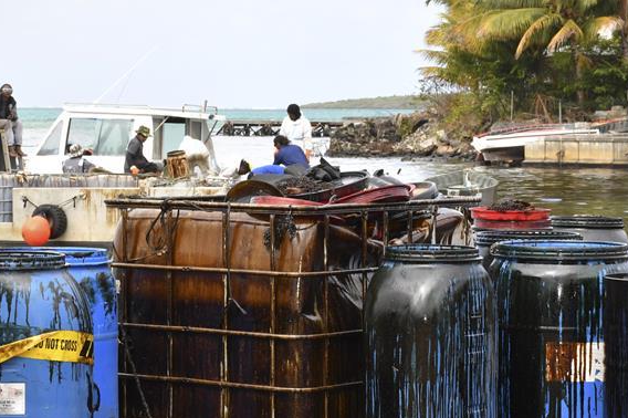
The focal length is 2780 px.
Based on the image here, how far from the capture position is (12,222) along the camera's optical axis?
44081 mm

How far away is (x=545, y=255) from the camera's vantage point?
501 inches

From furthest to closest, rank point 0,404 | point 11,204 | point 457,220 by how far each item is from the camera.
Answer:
point 11,204 → point 457,220 → point 0,404

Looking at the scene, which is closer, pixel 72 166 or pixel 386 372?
pixel 386 372

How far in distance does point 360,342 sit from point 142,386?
1.21 m

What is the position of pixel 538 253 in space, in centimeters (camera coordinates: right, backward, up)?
(103, -1274, -21)

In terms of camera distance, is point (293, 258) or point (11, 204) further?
point (11, 204)

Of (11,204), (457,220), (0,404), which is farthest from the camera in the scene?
(11,204)

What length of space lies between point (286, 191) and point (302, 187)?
0.48 ft

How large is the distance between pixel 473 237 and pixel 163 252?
2.98 m

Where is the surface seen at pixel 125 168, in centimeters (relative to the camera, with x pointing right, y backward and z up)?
(-306, -4512, 65)

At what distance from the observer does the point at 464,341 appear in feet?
38.4

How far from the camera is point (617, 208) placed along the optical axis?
69727mm

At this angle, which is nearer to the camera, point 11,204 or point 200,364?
point 200,364

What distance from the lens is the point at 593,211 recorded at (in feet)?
222

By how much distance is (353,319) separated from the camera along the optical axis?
41.0ft

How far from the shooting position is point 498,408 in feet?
42.2

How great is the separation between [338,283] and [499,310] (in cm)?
88

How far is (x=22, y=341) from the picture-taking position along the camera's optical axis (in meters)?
11.0

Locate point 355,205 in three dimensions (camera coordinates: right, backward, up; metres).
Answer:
(0.19, -12.49, 0.02)

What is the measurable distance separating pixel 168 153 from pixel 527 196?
33173 mm

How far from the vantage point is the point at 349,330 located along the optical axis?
12502 millimetres

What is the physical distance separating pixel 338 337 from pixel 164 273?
1.05m
